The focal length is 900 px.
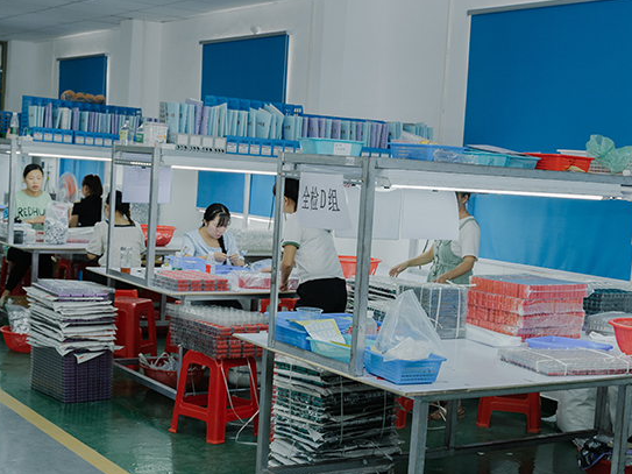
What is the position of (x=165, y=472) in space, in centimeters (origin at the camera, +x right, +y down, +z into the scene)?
(-79, 124, 475)

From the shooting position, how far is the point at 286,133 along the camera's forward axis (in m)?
7.59

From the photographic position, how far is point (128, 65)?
39.5ft

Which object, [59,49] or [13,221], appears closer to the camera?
[13,221]

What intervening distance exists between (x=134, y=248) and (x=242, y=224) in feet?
11.8

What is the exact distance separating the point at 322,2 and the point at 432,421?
465 cm

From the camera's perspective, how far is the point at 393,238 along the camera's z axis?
372 cm

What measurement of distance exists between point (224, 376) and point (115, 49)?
8545 mm

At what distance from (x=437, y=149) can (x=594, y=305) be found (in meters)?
1.97

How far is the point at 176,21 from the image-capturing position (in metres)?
11.8

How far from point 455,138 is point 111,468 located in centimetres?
438

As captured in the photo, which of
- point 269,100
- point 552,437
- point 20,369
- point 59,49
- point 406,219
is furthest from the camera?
point 59,49

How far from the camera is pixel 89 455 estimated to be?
4.92 meters

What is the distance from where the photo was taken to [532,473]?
5202 millimetres

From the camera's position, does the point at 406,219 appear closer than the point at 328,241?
Yes

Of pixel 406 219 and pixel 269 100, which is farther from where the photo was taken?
pixel 269 100

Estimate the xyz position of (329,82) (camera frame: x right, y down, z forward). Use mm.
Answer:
(135, -1466, 8622)

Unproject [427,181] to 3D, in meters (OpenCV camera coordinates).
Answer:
(0.45, -0.22, 3.60)

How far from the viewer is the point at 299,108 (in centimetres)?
819

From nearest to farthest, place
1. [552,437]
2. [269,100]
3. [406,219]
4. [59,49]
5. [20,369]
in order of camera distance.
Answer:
[406,219]
[552,437]
[20,369]
[269,100]
[59,49]

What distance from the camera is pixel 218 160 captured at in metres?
6.19

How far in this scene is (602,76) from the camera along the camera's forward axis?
6.60 metres

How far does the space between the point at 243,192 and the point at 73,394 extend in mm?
4626
